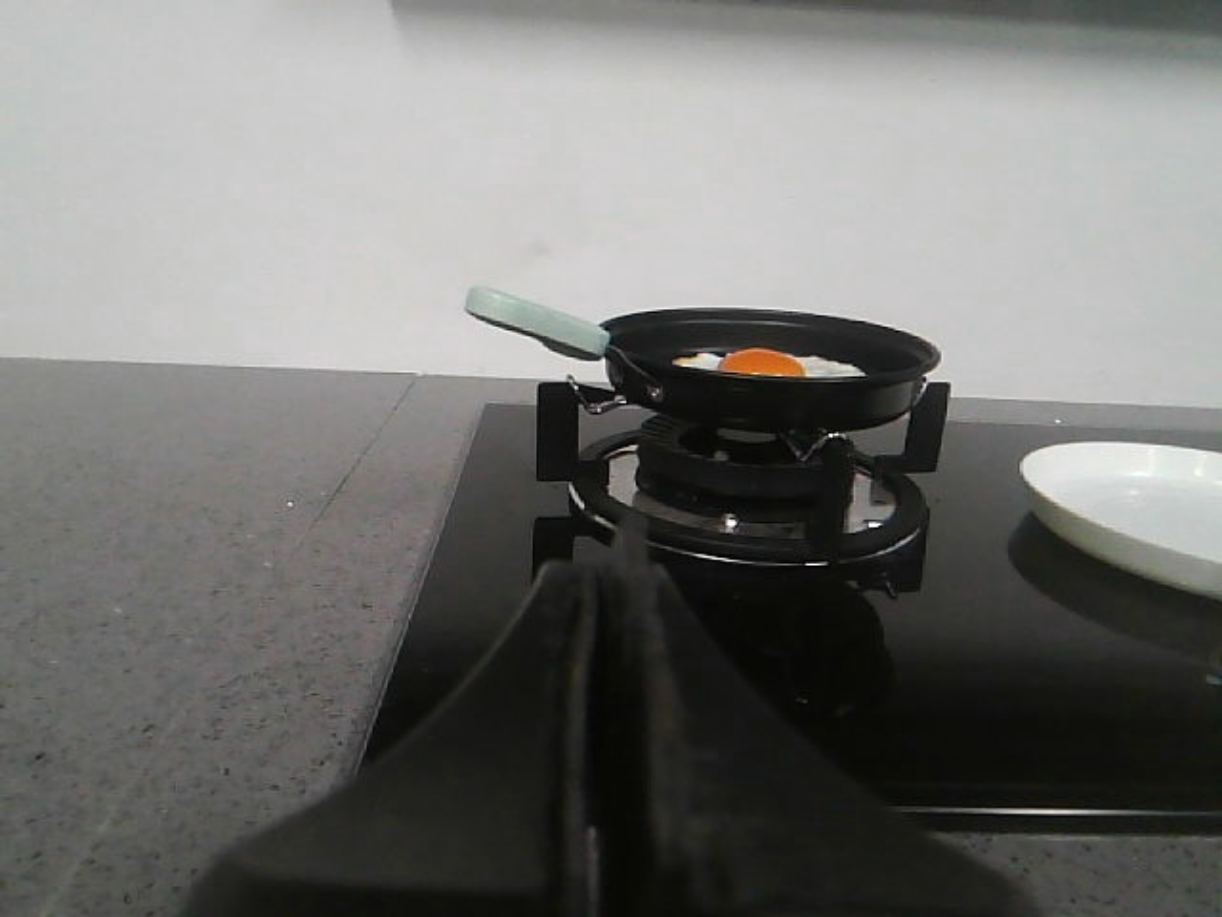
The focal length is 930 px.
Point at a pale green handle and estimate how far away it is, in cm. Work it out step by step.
Pixel: (569, 335)
Opposite edges: (467, 301), (606, 347)
Size in pixels = sqrt((606 - 467)**2 + (347 - 301)**2) = 146 px
Physical size ~ 6.3 cm
Depth = focal length * physical size / size in pixels = 930 * 6.3 / 146 = 40.1 cm
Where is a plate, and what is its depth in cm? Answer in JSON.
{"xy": [1138, 505], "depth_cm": 50.0}
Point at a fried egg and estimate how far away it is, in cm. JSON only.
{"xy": [757, 358], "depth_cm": 45.1}
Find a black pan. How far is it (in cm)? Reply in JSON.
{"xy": [652, 333], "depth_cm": 50.7}
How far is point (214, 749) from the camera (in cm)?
27.8
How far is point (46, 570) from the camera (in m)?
0.385
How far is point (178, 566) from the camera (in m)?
0.395
